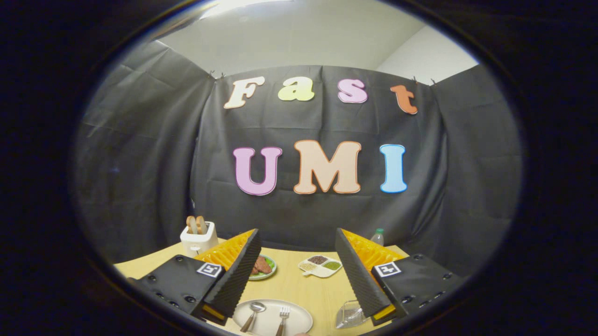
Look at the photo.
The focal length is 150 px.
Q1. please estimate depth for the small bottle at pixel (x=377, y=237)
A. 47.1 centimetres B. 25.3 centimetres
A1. A

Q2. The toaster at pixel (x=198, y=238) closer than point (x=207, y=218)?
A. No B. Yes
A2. B

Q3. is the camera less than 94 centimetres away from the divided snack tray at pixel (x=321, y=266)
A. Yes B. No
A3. A

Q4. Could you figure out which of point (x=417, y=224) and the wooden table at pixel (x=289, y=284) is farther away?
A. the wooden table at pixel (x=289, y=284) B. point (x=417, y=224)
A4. B

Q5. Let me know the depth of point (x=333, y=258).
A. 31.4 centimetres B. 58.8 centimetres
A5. B

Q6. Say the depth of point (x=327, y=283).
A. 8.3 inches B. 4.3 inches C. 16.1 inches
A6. C

